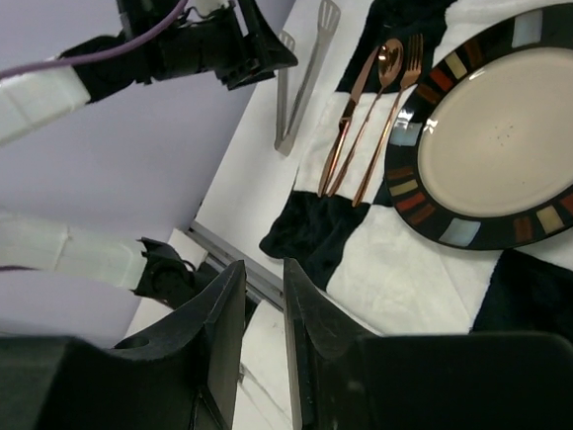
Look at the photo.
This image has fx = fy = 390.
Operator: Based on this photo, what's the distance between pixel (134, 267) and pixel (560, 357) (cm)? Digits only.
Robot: 51.5
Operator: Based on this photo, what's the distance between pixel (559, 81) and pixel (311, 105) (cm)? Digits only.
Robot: 35.3
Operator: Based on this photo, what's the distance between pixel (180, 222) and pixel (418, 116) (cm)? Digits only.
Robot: 57.9
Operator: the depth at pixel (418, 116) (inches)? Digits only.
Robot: 16.3
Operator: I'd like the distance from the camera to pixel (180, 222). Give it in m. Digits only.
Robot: 0.843
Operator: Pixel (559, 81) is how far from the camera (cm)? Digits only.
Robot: 32.0
